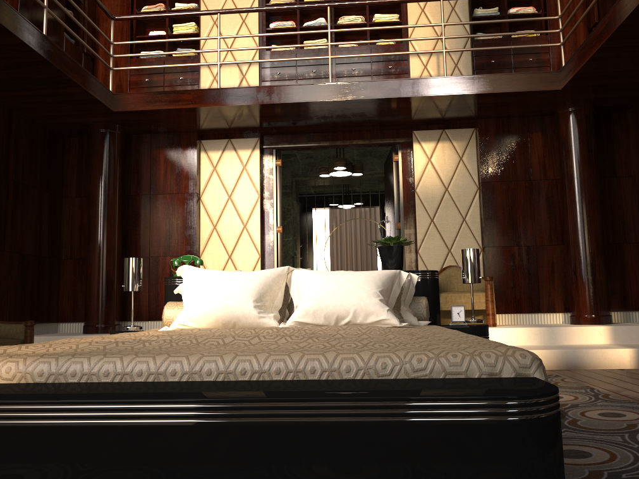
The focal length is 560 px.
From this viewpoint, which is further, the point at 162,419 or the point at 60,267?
the point at 60,267

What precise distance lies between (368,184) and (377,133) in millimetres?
1793

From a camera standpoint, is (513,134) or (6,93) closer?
(6,93)

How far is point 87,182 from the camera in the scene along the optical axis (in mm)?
5517

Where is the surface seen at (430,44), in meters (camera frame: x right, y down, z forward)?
(1.09, -1.91, 5.50)

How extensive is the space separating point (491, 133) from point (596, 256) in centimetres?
145

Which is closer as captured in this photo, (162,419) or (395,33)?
(162,419)

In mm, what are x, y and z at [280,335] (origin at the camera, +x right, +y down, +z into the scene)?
(-107, 265, 1548)

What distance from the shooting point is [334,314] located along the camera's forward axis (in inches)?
90.6

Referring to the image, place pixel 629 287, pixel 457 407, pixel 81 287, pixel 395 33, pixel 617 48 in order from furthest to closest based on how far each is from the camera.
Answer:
1. pixel 395 33
2. pixel 81 287
3. pixel 629 287
4. pixel 617 48
5. pixel 457 407

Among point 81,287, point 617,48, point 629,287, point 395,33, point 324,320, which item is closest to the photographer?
point 324,320

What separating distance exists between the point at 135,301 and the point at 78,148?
1635 millimetres

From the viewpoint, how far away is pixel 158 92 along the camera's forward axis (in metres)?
4.88

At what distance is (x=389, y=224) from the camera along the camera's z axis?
5.94 meters

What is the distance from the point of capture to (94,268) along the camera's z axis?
5.01 metres

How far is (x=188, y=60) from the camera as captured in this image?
18.9ft

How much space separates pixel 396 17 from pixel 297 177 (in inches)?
92.1

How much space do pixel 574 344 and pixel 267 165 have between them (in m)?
3.21

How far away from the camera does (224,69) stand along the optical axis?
5638 millimetres

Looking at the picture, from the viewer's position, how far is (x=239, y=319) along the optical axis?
2.35 meters

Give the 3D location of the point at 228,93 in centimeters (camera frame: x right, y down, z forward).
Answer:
(-78, -125, 483)

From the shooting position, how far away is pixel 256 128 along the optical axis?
543 centimetres

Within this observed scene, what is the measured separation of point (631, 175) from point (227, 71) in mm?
3960
